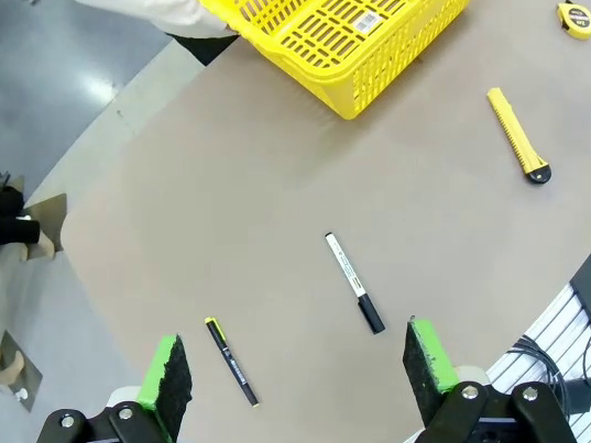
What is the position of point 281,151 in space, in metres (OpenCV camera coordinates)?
(-0.019, -0.096, 0.536)

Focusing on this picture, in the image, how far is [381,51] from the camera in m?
0.38

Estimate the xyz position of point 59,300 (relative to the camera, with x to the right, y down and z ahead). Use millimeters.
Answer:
(-1114, 382, 1638)

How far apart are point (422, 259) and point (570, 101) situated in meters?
0.32

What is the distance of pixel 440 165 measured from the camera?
0.48 meters

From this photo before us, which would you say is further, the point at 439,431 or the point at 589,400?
the point at 589,400

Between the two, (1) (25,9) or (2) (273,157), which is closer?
(2) (273,157)

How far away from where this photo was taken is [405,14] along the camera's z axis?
1.084ft

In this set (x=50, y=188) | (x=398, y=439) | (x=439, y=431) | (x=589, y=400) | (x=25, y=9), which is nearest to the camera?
(x=439, y=431)

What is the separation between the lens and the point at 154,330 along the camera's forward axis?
535mm

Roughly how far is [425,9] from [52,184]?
1.99 m

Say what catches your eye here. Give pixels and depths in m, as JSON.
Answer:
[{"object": "table", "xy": [262, 166], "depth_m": 0.539}]

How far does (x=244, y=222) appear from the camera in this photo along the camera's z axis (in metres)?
0.53

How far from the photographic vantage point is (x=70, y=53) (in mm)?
1978

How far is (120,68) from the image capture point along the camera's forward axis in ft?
6.03

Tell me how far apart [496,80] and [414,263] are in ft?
0.92

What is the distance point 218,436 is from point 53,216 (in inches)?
67.26

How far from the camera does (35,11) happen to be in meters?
2.20
